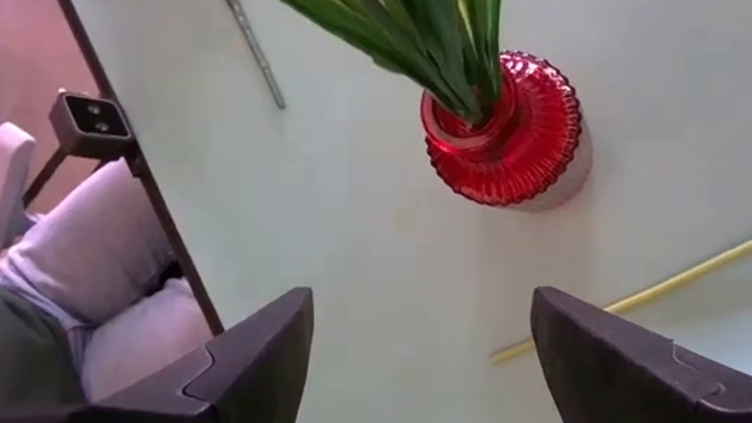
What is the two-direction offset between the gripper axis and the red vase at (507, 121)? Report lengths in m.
right by 0.023 and up by 0.039
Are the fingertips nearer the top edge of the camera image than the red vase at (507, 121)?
no
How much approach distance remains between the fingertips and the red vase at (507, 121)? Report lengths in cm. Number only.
4.0
